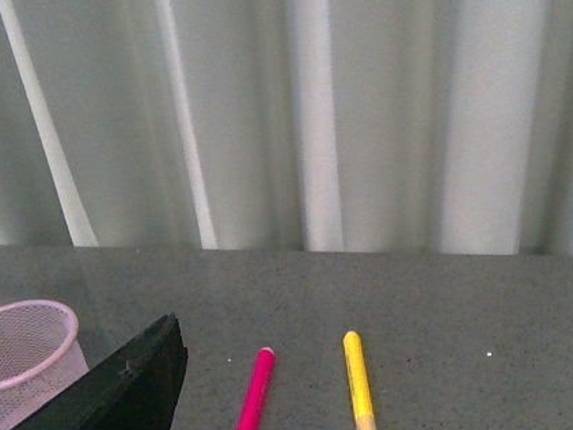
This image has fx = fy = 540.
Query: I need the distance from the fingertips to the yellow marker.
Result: 35.1 cm.
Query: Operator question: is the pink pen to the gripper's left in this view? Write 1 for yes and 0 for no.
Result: 1
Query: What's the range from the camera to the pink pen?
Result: 42.7 cm.
